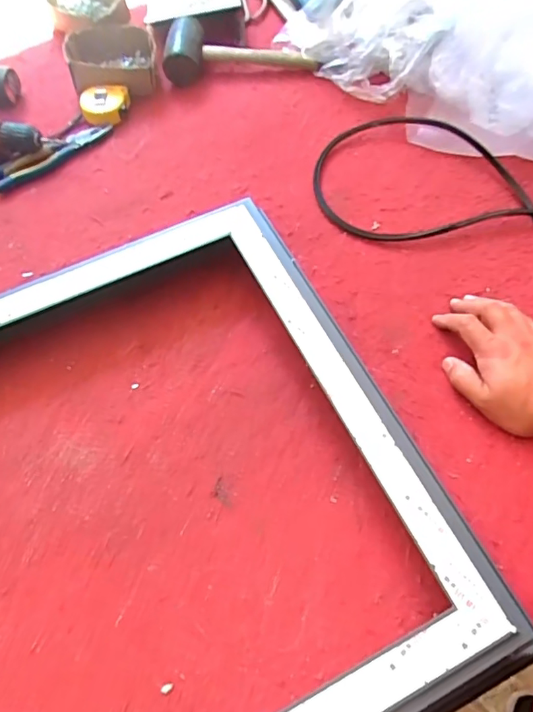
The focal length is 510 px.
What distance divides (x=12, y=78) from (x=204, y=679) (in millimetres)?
897

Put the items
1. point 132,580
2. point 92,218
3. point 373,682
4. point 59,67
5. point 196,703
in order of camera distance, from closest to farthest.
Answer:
1. point 373,682
2. point 196,703
3. point 132,580
4. point 92,218
5. point 59,67

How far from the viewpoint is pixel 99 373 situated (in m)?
0.60

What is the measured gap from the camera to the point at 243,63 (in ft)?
2.80

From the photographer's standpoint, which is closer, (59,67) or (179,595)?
(179,595)

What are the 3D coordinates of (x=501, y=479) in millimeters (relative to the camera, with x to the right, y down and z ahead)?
(242, 127, 529)

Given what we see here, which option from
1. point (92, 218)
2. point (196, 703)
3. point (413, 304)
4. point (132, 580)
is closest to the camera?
point (196, 703)

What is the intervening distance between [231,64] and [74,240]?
41.6cm

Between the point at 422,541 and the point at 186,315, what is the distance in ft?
1.20

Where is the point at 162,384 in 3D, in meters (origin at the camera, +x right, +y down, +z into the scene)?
(-0.120, 0.032, 0.594)

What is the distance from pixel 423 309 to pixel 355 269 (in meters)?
0.10

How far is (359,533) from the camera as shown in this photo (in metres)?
0.51

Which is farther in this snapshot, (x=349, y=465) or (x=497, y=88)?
(x=497, y=88)

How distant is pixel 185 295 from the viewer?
629 millimetres

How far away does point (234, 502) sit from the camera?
52.8 cm

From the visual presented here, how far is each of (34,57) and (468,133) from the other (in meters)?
0.75

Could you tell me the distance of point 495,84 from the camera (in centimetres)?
76.4

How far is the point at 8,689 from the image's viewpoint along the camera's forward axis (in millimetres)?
461

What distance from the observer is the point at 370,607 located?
0.48 metres

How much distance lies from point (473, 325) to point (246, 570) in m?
0.36

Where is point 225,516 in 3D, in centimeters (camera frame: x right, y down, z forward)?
(-4.1, 16.3, 52.2)

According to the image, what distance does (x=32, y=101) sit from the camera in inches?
33.74
